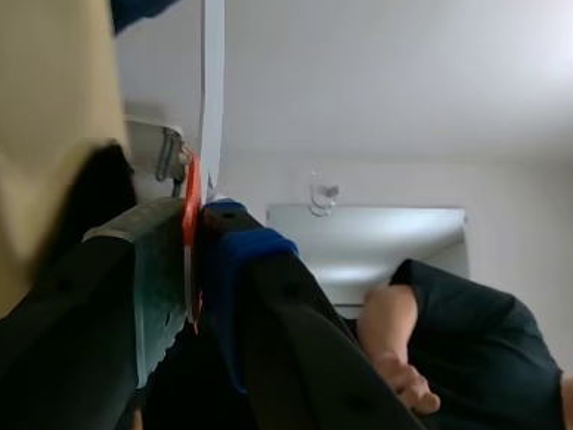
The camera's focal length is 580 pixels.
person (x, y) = x=505, y=355
